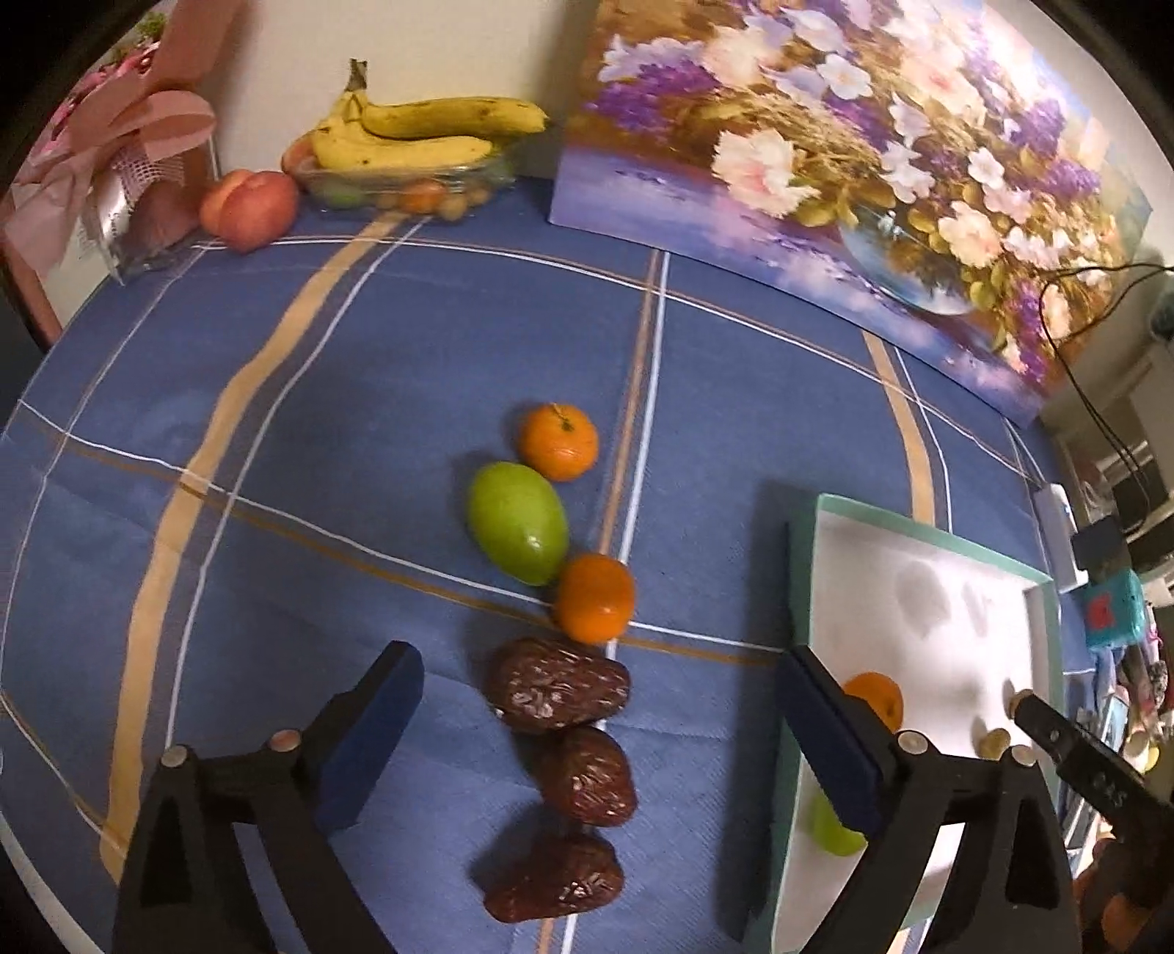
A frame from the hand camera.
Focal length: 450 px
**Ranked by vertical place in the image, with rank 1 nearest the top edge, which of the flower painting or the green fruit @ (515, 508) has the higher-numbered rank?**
the green fruit

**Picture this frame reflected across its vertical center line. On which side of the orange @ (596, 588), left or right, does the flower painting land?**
left

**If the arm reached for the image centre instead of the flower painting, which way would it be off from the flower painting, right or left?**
left

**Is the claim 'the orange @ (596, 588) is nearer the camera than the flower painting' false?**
no

